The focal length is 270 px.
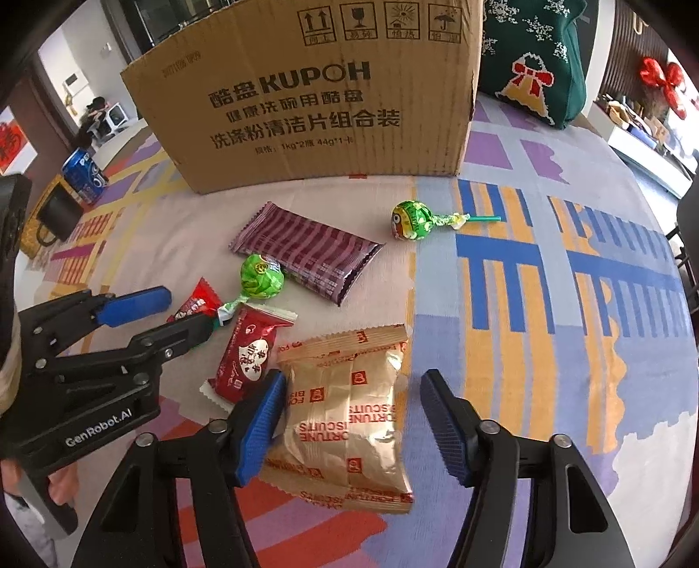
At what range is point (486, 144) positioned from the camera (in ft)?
0.640

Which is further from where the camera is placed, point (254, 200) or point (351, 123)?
point (254, 200)

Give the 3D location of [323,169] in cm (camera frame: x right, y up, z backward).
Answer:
(-2.2, 9.7, -18.2)

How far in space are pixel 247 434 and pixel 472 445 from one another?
69 mm

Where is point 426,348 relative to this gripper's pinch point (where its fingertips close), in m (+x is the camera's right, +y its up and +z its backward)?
(0.036, 0.013, -0.002)

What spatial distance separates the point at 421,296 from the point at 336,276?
0.156ft

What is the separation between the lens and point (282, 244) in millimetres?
160

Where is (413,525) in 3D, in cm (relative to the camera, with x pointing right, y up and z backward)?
(2.9, -10.8, -9.4)

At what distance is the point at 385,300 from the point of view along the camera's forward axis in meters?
0.144

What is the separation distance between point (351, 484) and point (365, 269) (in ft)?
0.365

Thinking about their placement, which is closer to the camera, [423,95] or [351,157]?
[423,95]

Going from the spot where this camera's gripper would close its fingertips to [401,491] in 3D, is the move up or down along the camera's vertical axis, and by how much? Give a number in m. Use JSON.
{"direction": "down", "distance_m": 0.029}

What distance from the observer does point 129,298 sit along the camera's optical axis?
127 mm

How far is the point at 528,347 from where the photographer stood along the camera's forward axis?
0.403ft

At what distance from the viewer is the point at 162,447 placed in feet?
0.200

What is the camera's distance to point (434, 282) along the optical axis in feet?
0.478

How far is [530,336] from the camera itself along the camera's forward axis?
125 mm

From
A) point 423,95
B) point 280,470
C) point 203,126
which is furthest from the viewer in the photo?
point 203,126

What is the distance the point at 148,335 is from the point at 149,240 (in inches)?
6.27

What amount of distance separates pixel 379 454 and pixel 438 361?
6.2 centimetres

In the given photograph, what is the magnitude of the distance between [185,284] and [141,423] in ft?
0.395

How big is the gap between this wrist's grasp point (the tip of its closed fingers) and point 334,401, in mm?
37

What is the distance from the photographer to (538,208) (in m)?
0.160

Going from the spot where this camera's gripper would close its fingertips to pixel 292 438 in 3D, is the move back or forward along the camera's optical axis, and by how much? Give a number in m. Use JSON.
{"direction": "back", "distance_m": 0.042}

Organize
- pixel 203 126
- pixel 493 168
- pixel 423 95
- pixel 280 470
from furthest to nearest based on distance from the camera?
pixel 493 168 → pixel 203 126 → pixel 423 95 → pixel 280 470

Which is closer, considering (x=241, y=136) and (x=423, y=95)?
(x=423, y=95)

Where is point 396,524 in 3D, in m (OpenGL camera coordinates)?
(0.021, -0.108, -0.095)
